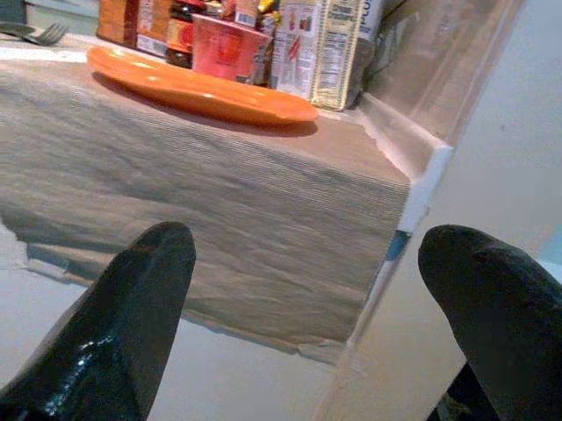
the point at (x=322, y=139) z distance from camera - 0.32 m.
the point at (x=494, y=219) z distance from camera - 0.26 m.
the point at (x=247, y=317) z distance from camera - 0.33 m.
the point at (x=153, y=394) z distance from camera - 0.07 m.
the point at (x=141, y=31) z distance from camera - 0.67 m.
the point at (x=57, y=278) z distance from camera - 0.35 m.
